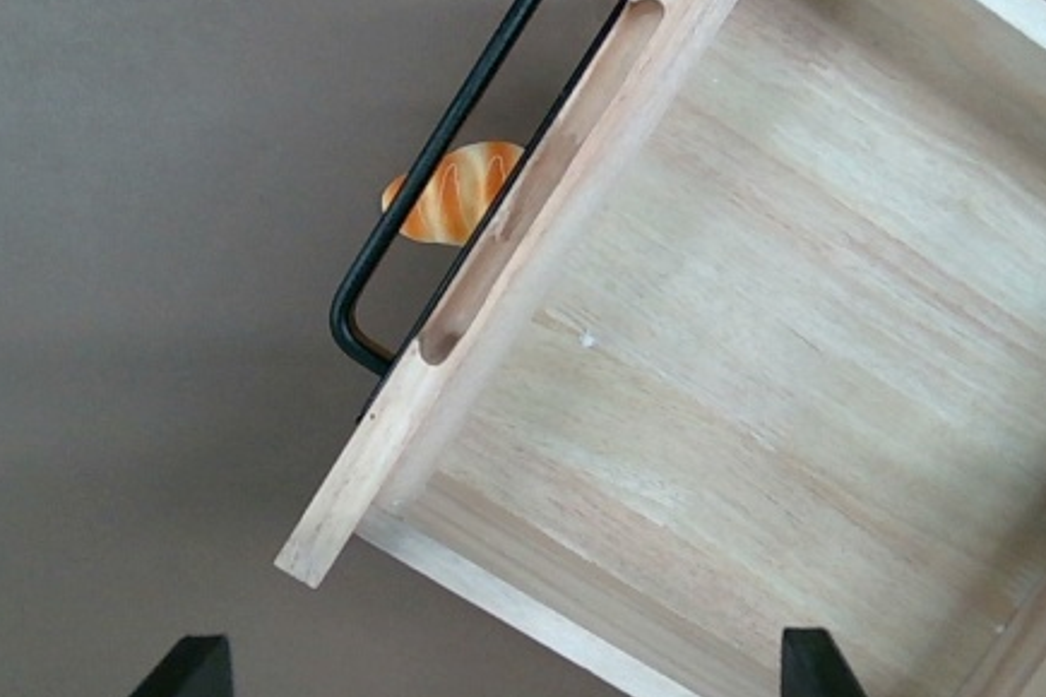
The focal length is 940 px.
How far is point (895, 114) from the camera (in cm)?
38.8
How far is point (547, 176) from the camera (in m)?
0.30
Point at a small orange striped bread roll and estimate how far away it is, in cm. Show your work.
Position in the image: (470, 176)
Edge pixels: (428, 242), (491, 142)
Apparent size = √((491 - 428)² + (242 - 142)²) = 118 px
Physical size ≈ 7.1 cm
Distance from the camera = focal length · physical size / apparent size = 940 · 7.1 / 118 = 56.6 cm
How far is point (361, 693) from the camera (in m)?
0.64
